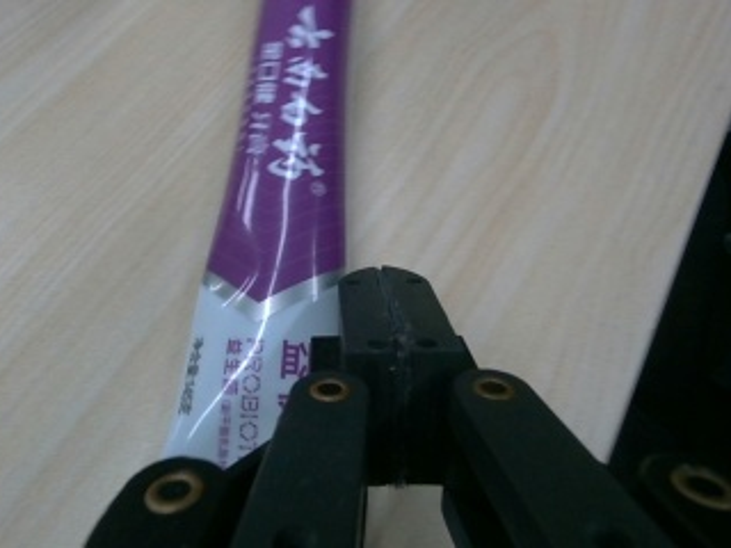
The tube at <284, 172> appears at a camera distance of 4.7 in.
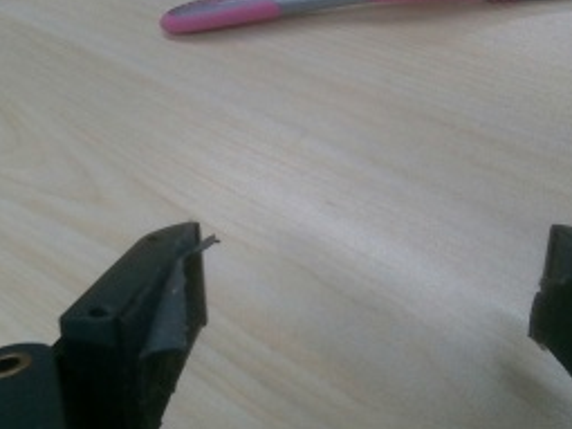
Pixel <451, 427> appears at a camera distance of 4.4 in.
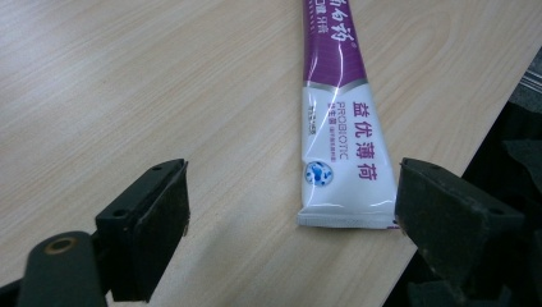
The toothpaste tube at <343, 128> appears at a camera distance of 5.3 in.
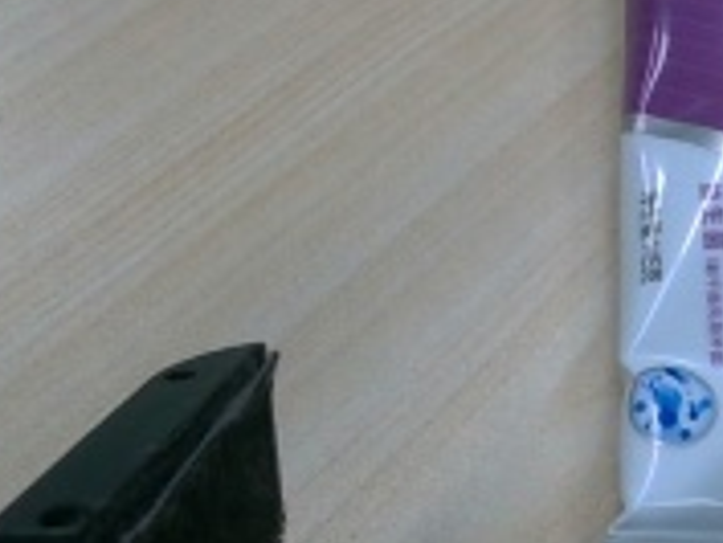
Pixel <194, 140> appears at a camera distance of 6.9 in.
